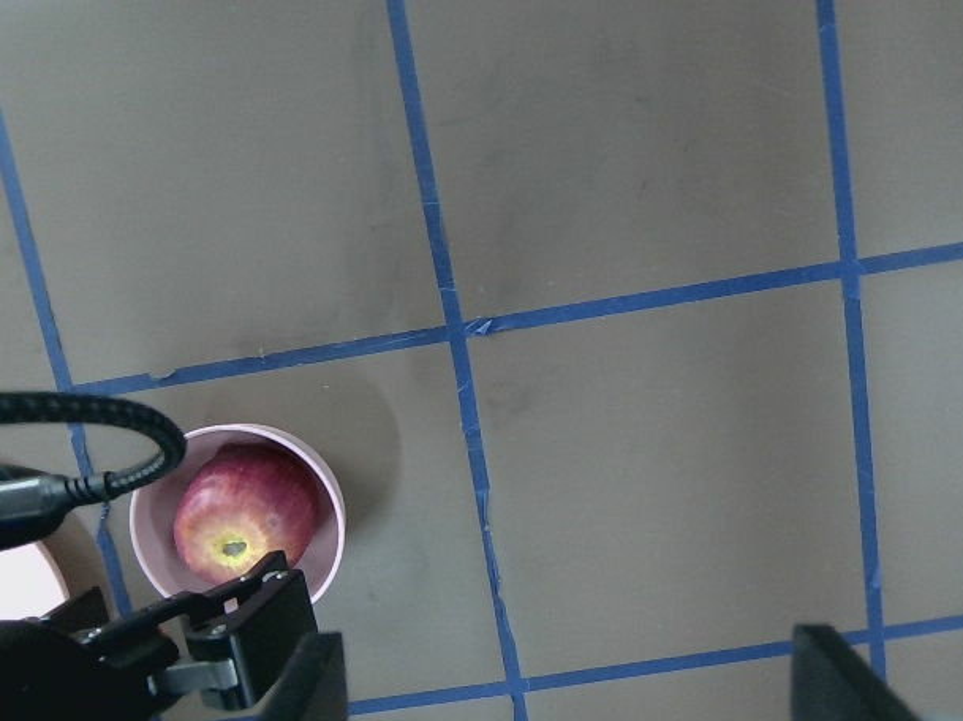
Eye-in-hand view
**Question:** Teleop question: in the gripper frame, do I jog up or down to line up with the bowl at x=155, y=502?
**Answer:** down

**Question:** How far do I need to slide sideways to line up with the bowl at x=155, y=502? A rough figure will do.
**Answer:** 22 cm left

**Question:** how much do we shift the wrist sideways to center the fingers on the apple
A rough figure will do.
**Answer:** 15 cm left

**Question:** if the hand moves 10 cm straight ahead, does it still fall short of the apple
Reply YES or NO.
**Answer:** YES

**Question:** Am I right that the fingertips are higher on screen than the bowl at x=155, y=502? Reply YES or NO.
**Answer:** NO

